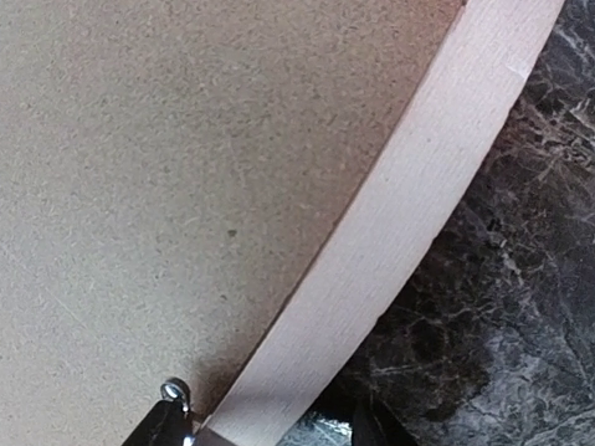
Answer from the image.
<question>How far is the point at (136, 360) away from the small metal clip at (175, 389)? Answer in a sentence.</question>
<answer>The distance from the point at (136, 360) to the small metal clip at (175, 389) is 14 mm.</answer>
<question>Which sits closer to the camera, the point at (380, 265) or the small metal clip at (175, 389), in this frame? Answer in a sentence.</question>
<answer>Between the point at (380, 265) and the small metal clip at (175, 389), the one that comes first in depth is the point at (380, 265).</answer>
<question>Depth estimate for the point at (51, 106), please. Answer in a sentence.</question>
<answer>The camera is separated from the point at (51, 106) by 102 mm.</answer>
